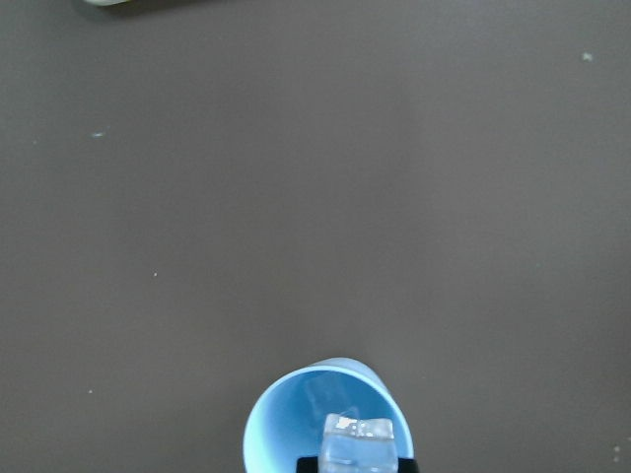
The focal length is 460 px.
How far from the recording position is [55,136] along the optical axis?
1.114ft

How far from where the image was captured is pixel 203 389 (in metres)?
0.30

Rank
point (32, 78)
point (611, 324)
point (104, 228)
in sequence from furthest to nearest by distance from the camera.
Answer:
point (32, 78) → point (104, 228) → point (611, 324)

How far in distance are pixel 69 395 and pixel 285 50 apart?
11.20 inches

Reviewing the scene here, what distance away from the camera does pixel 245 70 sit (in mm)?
321

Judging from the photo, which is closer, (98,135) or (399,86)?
(399,86)

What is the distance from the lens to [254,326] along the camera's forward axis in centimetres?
30.2

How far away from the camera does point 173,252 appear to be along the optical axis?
1.038 feet

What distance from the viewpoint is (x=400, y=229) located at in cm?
29.3

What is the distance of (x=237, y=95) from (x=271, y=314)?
15.4 cm

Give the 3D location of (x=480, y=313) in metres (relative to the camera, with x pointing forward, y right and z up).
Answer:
(0.281, 0.101, -0.049)

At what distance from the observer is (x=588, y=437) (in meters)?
0.27

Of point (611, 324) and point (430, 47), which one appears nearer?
point (611, 324)

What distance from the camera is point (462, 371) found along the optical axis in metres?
0.28

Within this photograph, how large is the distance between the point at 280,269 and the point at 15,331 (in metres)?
0.20

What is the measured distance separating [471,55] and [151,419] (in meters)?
0.32

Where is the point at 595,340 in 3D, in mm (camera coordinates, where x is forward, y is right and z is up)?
(269, 165, -62)

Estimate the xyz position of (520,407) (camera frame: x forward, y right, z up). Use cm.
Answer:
(27.2, 12.2, -10.3)

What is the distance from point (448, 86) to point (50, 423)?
1.170 ft

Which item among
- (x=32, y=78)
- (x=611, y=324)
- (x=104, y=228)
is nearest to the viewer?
(x=611, y=324)

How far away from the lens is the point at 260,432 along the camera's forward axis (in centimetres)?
22.2

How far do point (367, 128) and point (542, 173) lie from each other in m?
0.11

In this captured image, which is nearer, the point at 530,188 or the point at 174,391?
the point at 530,188
